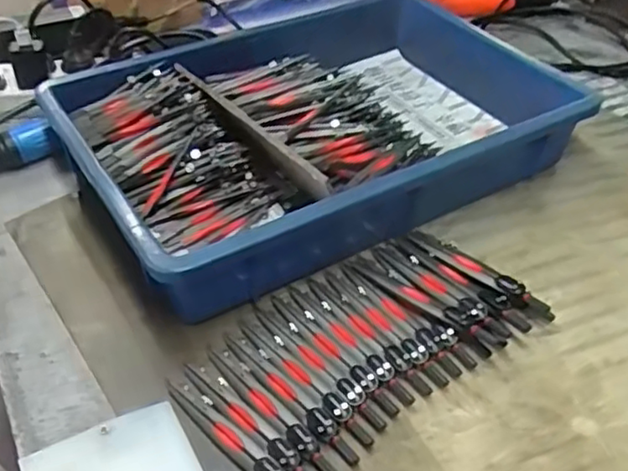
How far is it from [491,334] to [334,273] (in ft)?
0.416

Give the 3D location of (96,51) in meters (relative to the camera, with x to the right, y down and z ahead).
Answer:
(-0.230, -0.194, 0.686)

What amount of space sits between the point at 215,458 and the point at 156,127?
0.288 m

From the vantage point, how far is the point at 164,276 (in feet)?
1.355

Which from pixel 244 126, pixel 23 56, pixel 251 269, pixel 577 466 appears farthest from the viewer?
pixel 23 56

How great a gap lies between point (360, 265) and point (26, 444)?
0.875 feet

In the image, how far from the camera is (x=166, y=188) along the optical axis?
553 mm

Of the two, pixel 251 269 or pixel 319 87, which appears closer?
pixel 251 269

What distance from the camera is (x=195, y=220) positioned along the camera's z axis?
540mm

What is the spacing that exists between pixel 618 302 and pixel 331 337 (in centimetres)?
22.8

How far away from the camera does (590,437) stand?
0.416 m

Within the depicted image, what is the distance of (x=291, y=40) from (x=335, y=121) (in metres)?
0.154

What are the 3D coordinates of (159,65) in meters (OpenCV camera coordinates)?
(-0.143, -0.157, 0.602)

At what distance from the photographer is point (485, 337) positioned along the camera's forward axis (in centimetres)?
45.1

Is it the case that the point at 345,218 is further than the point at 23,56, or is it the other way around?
the point at 23,56

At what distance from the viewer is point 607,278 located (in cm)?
52.5

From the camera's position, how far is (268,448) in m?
0.390

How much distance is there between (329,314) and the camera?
47.7 cm

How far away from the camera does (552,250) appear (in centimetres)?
54.2

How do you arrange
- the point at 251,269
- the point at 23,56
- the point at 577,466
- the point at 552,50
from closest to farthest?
the point at 577,466, the point at 251,269, the point at 23,56, the point at 552,50

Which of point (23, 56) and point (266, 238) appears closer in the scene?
point (266, 238)

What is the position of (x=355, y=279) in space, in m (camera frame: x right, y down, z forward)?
(0.032, 0.034, 0.498)

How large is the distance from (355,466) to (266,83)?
0.380m
